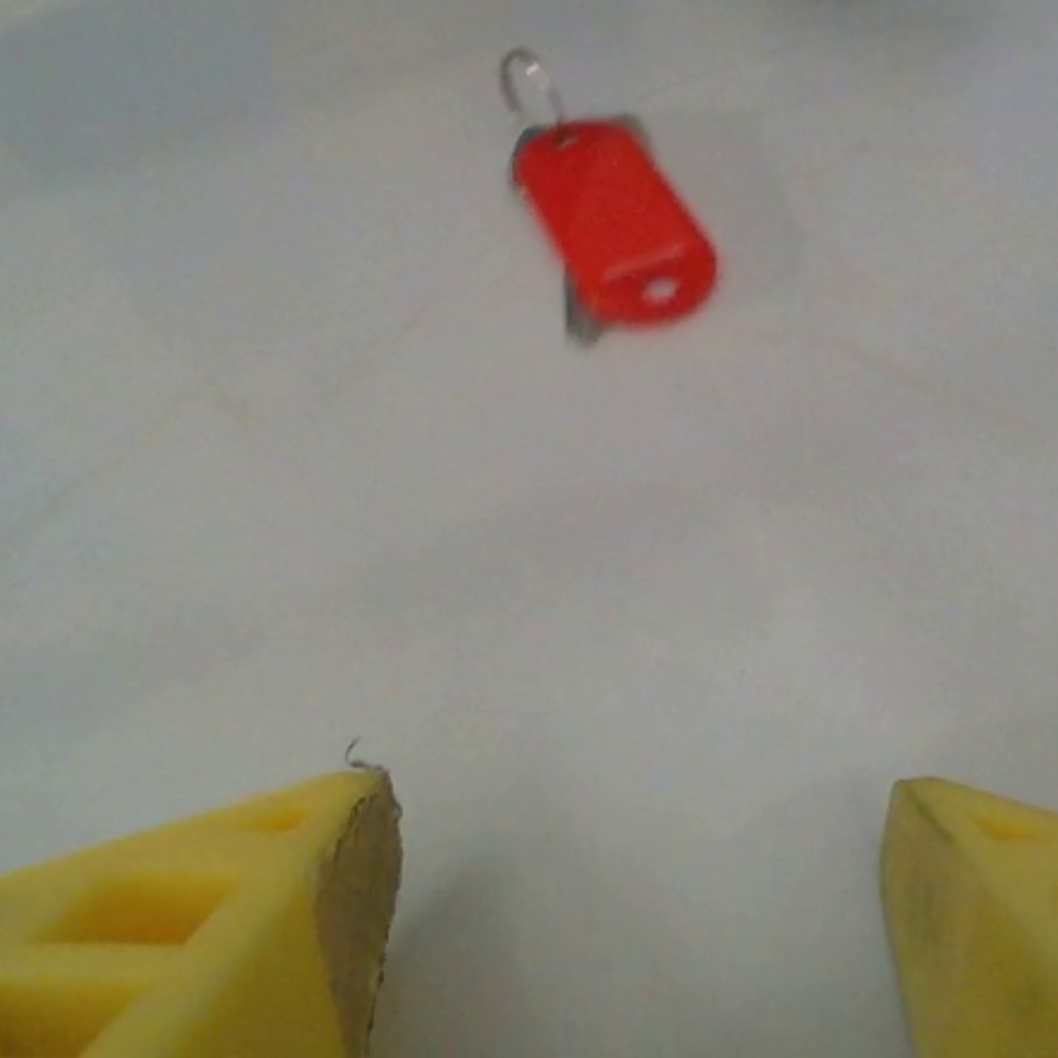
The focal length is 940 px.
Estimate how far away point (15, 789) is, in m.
0.114
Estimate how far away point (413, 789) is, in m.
0.107
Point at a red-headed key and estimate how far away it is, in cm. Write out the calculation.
Position in the image: (639, 260)
Endpoints: (532, 208), (653, 163)
Apparent size = sqrt((653 - 532)^2 + (208 - 163)^2) = 129 px
Actual size ≈ 2.1 cm
Distance from the camera = focal length * actual size / apparent size = 940 * 2.1 / 129 = 15.3 cm
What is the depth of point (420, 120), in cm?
18.0
